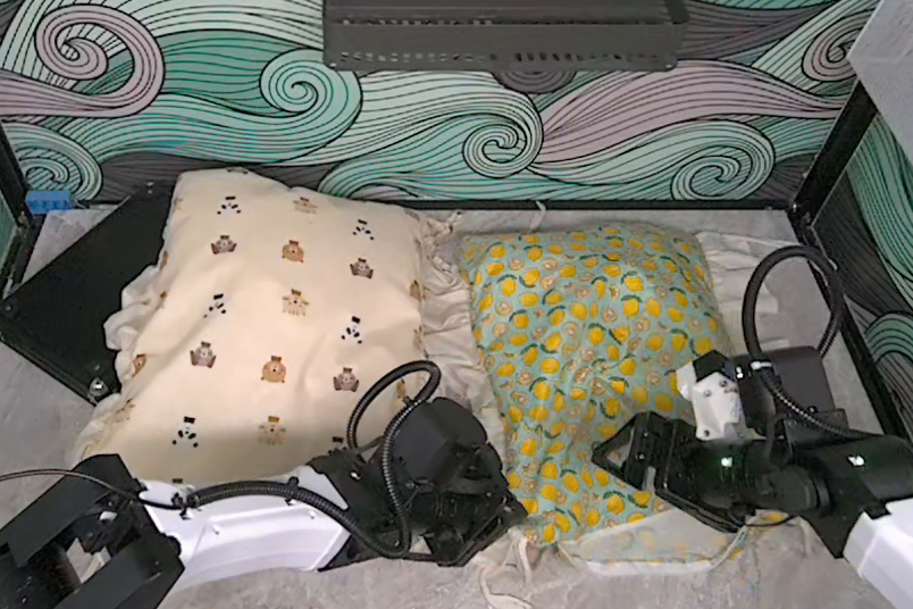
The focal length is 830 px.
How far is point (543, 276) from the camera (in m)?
1.01
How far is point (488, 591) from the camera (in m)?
0.87
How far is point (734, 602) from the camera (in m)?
0.87
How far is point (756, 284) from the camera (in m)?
0.66
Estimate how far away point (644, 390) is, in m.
0.96
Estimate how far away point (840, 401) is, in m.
1.03
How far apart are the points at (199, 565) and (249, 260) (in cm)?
50.3
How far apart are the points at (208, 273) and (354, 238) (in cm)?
18.9
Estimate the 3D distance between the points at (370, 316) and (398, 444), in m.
0.32
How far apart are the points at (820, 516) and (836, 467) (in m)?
0.04
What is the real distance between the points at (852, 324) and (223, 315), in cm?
87.6
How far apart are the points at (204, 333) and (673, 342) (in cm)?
54.8
